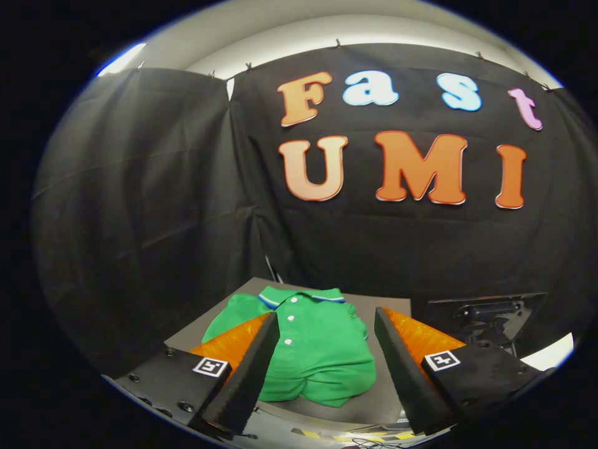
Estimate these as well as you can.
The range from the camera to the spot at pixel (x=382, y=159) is 76.5 cm.
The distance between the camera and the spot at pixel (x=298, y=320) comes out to 29.1 cm.
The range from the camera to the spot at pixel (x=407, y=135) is 68.1 cm.
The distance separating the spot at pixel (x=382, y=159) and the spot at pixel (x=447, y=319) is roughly 71.8 cm.
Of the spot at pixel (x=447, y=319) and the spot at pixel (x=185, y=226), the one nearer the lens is the spot at pixel (x=447, y=319).
